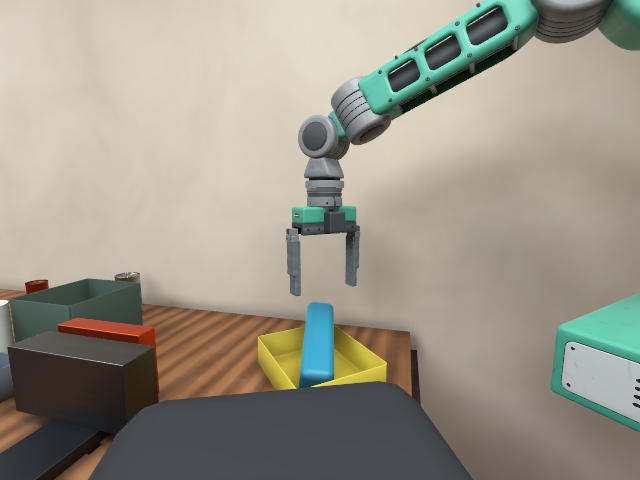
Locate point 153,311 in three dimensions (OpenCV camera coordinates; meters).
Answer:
(-0.518, 0.222, 1.001)

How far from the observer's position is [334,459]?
0.933ft

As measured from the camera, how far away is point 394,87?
1.563ft

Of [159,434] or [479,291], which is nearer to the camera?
[159,434]

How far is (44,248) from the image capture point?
115.5cm

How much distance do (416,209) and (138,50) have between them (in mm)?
927

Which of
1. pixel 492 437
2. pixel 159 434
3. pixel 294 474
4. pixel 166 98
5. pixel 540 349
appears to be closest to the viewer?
pixel 294 474

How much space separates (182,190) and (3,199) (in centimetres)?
76.4

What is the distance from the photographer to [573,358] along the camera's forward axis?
0.34 m

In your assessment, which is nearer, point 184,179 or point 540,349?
point 540,349

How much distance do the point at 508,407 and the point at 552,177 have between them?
0.58m

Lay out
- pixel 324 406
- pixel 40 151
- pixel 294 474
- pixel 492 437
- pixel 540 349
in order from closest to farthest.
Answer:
1. pixel 294 474
2. pixel 324 406
3. pixel 540 349
4. pixel 492 437
5. pixel 40 151

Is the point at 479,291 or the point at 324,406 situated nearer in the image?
the point at 324,406

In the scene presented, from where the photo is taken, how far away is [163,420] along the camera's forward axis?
1.093 ft

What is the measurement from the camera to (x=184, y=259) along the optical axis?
1.01 m

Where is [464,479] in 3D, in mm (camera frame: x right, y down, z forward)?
(122, 202, 272)

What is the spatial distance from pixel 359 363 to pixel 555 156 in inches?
24.75

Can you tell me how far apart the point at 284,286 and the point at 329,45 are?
0.65m

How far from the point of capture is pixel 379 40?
0.78 metres

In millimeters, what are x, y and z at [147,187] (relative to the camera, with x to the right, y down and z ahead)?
(-540, -164, 1007)

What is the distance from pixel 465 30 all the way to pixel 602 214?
56.8 cm

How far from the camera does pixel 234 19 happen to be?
0.86m

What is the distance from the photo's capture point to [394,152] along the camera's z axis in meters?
0.81
